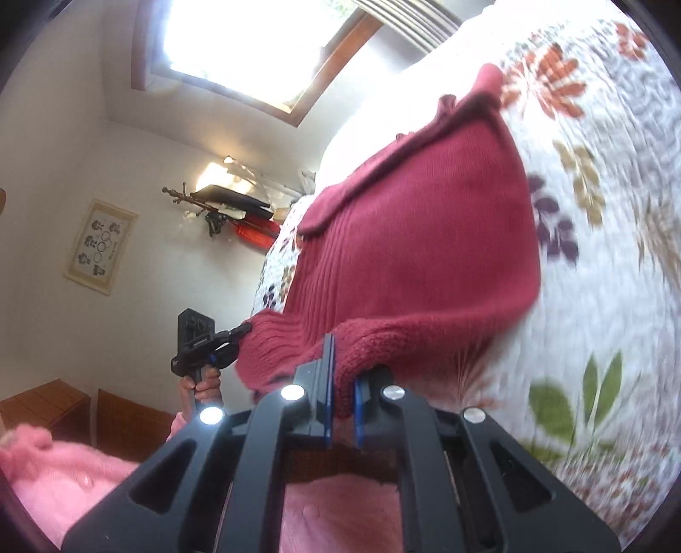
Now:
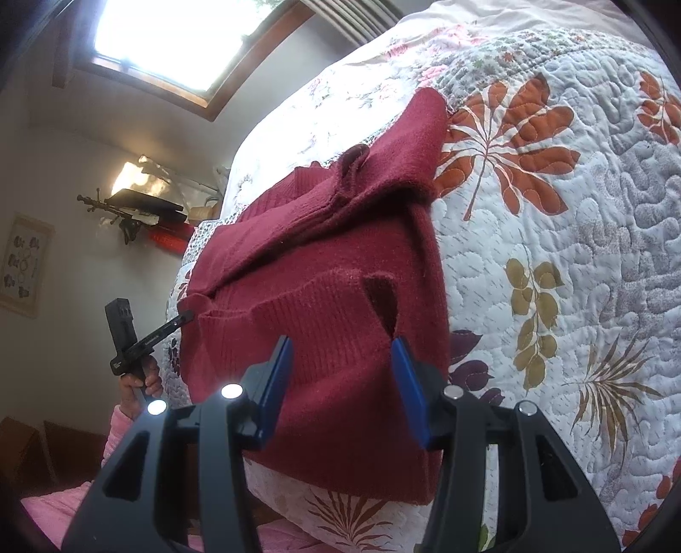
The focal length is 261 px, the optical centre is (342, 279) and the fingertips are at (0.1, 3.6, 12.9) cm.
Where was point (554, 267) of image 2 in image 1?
[586, 148]
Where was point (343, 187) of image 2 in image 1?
[445, 107]
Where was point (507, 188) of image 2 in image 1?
[545, 107]
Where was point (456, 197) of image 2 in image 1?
[514, 109]
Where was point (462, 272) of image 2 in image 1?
[526, 145]
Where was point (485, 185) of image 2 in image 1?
[531, 105]
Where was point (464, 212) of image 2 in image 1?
[520, 115]
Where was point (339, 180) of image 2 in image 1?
[441, 104]
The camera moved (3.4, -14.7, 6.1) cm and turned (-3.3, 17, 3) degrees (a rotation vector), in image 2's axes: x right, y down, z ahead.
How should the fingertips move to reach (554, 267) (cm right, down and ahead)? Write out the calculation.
Match in image 1: (586, 148)
Lens distortion: too large to triangulate
Estimated depth ≈ 14.7 cm
Right of the camera ≈ 15.8 cm
Down from the camera ≈ -0.9 cm
From the fingertips = (right, down, depth) - fingertips = (15.8, -0.9, 14.7) - (0.1, 3.6, 12.9) = (15.7, -4.5, 1.8) cm
Between the fingers? no
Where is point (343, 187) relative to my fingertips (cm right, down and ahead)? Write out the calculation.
Match in image 1: (445, 107)
Lens distortion: too large to triangulate
Estimated depth ≈ 19.0 cm
Right of the camera ≈ 0.1 cm
Down from the camera ≈ -7.0 cm
From the fingertips = (right, down, depth) - fingertips = (0.1, -7.0, 19.0) - (0.1, 3.6, 12.9) = (0.0, -10.6, 6.1) cm
Between the fingers? no
